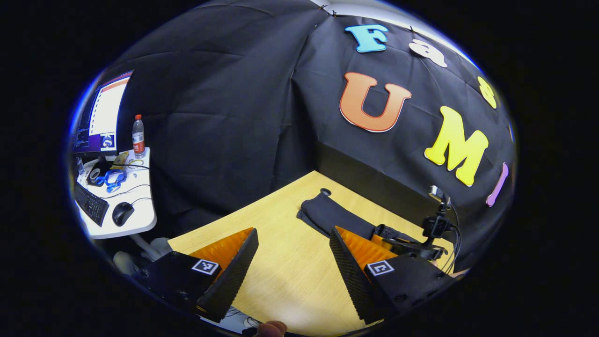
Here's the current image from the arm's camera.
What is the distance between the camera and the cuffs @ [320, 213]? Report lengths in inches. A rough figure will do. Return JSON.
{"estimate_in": 19}
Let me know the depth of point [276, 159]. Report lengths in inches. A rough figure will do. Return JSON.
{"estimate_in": 34}
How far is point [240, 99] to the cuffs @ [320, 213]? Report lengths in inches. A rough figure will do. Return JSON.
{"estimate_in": 25}
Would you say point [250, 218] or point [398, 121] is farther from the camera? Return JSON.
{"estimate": "point [398, 121]"}
